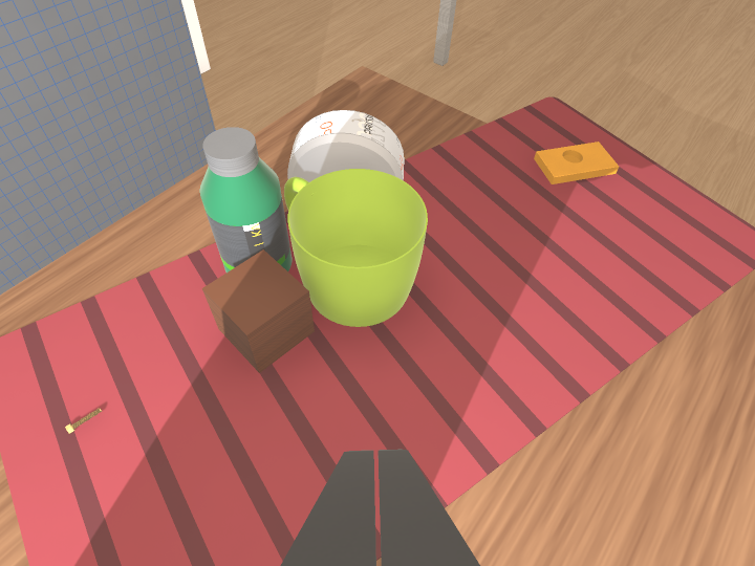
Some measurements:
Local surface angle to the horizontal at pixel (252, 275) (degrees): 0
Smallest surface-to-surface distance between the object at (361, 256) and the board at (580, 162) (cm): 16
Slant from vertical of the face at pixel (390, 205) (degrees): 3
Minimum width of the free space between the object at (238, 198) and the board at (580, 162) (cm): 23
